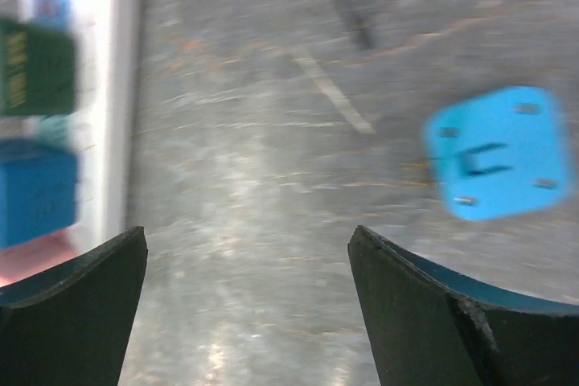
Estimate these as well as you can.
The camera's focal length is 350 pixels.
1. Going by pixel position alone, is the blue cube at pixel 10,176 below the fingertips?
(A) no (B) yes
A
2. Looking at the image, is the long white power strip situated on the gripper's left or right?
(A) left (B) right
A
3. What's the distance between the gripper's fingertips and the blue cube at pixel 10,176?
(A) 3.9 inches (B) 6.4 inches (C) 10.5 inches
B
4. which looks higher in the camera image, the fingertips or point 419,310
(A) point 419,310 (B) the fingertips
B
